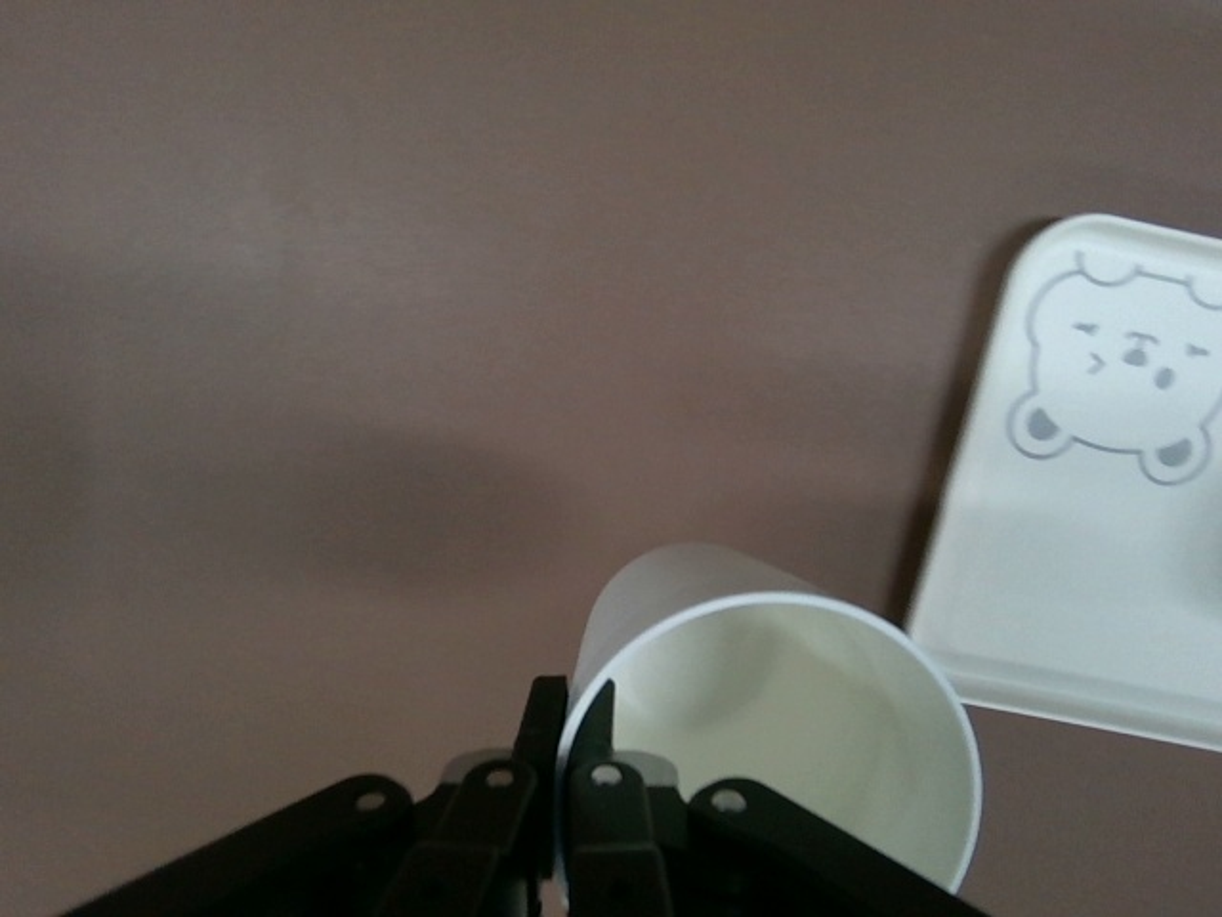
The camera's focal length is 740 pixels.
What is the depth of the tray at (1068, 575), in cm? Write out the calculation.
Real span ≈ 22.2 cm
Opposite edges: (1057, 718), (1150, 227)
Apparent span = √((1150 − 1057)² + (718 − 227)²) = 500 px
Depth = focal length × real span / apparent span = 740 × 22.2 / 500 = 32.9 cm
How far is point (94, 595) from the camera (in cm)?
34.6
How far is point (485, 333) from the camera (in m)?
0.32
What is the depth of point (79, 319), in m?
0.32
